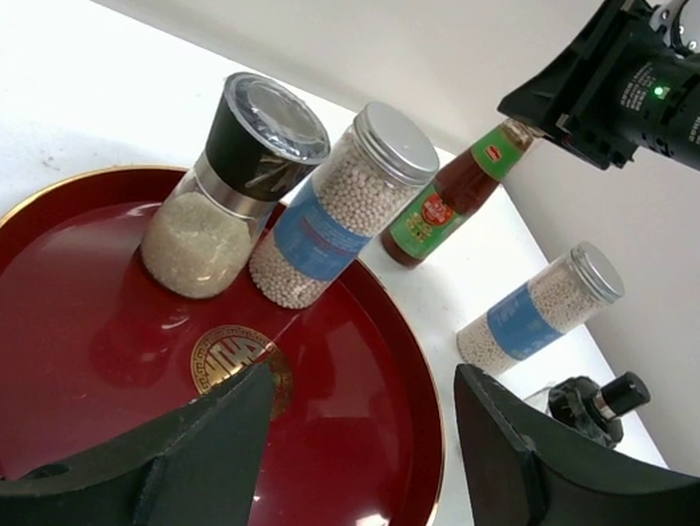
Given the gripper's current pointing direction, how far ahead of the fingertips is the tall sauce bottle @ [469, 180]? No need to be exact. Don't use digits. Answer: thirty centimetres
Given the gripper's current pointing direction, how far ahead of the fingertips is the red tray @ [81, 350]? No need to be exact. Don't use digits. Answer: eight centimetres
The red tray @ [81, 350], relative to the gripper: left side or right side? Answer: left
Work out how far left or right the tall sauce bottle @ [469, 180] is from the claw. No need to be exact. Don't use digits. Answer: right: nine centimetres
